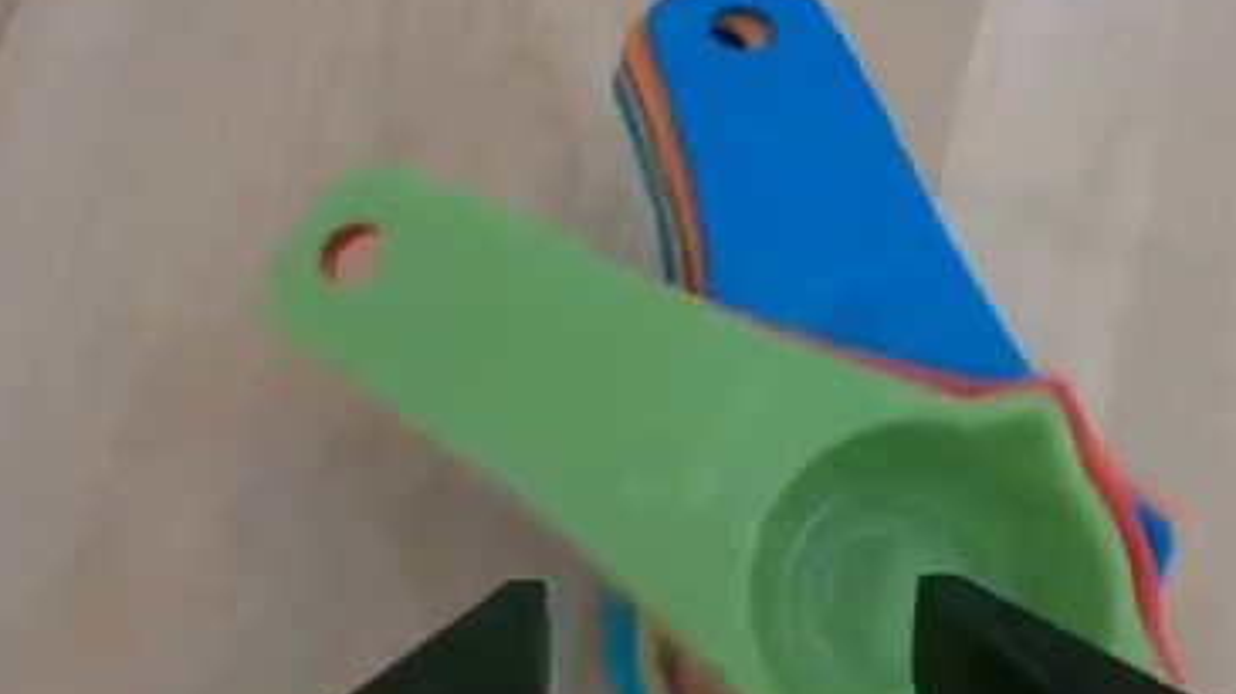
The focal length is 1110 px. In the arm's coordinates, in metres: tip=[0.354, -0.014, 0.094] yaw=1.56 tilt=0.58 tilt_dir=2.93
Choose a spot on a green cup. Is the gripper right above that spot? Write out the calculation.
Green cup: at (855, 546)
Spot straight below the gripper: (686, 630)
Gap right in the picture ≈ 0.024 m
Gap up in the picture ≈ 0.011 m
Picture right, in the arm's axes = (cos(yaw), sin(yaw)) = (cos(1.56), sin(1.56)) = (0.011, 1.000)
Picture up, in the arm's axes = (-sin(yaw), cos(yaw)) = (-1.000, 0.011)
Move = gap right × picture right + gap up × picture up = 0.024 × (0.011, 1.000) + 0.011 × (-1.000, 0.011) = (-0.011, 0.024) m
New position = tip + move = (0.354, -0.014) + (-0.011, 0.024) = (0.343, 0.010) m
Length of the move = √((-0.011)² + 0.024²) = 0.026 m
Lined up (within 0.02 m)? 0.026 ≥ 0.02, so no
